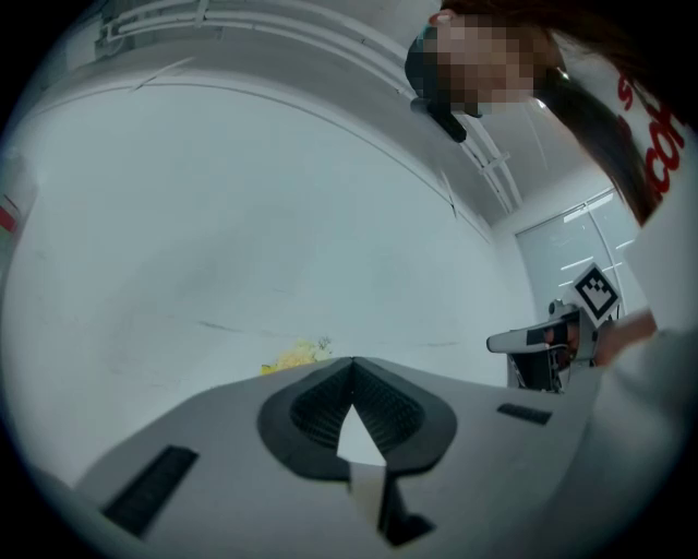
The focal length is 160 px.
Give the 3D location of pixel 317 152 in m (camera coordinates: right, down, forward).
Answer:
(-0.120, -0.497, 0.550)

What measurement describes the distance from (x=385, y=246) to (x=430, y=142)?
5.961 feet

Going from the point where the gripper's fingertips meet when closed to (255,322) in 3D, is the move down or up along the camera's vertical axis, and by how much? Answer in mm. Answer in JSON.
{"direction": "down", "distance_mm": 43}

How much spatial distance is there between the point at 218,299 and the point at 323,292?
246mm

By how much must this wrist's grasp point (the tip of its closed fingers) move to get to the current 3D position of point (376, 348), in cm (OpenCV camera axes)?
(7.5, 15.2, 34.4)

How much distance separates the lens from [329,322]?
0.41 m

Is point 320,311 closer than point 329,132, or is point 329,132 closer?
point 320,311

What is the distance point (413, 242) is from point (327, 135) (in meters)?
0.63

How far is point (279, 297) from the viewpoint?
365 millimetres

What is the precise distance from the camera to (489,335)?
34.86 inches

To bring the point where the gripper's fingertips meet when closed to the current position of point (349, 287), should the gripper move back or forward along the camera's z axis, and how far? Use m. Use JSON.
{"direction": "forward", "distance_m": 0.355}

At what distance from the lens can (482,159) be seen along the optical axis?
1.09 meters

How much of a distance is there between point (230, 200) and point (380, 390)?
0.50 meters

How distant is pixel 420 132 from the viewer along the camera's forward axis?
136.0cm

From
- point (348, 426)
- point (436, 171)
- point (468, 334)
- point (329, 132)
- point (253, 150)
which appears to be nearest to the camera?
point (348, 426)

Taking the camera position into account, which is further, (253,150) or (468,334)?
(468,334)

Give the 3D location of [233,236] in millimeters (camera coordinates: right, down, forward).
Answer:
(-274, -101, 342)

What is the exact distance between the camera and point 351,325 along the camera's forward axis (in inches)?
17.17

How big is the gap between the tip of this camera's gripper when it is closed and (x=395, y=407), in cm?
5.3

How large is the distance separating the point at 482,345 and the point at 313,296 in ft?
3.48

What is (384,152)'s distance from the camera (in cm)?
80.6

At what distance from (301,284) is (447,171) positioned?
6.948 feet

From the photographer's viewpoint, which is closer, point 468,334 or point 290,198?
point 290,198

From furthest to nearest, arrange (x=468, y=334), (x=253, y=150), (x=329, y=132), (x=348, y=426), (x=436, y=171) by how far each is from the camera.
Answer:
(x=436, y=171) > (x=468, y=334) > (x=329, y=132) > (x=253, y=150) > (x=348, y=426)

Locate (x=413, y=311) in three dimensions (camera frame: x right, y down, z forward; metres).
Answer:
(0.238, 0.122, 0.569)

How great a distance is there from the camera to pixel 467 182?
1773 millimetres

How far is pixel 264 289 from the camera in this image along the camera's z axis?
1.153ft
